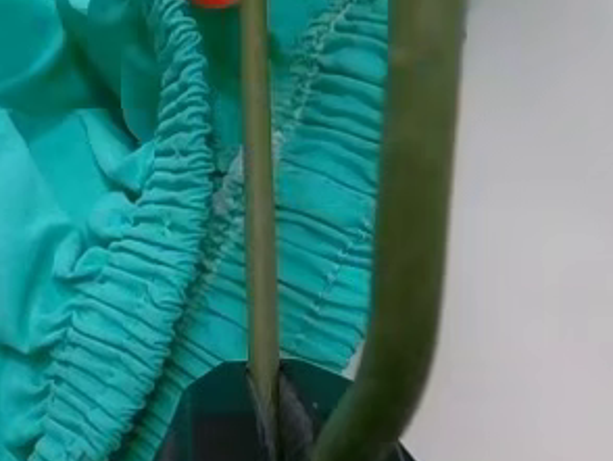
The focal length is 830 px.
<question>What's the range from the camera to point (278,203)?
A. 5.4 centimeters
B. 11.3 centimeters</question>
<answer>B.</answer>
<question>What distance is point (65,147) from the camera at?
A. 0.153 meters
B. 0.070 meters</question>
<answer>A.</answer>
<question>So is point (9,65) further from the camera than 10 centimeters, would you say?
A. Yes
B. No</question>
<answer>A.</answer>
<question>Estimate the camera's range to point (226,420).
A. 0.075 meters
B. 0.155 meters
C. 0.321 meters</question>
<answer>A.</answer>
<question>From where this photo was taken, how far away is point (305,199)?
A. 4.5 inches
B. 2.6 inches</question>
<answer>A.</answer>
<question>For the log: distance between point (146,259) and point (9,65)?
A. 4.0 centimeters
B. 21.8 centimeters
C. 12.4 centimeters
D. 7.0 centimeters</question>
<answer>D.</answer>
